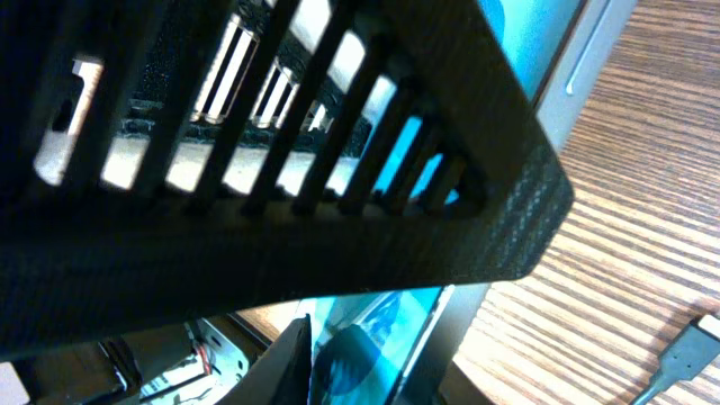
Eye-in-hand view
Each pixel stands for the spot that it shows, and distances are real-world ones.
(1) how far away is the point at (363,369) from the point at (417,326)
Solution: Looks like 16mm.
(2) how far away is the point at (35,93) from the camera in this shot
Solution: Its depth is about 27mm.
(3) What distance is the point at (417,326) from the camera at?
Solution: Estimated at 62mm.
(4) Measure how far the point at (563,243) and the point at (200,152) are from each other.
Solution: Close to 154mm.
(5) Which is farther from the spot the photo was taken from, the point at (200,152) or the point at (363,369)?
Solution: The point at (200,152), by depth.
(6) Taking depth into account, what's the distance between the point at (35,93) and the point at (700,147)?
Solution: Straight line: 178mm.
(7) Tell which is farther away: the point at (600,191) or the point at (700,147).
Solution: The point at (600,191), by depth.
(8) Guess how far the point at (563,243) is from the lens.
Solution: Estimated at 164mm.
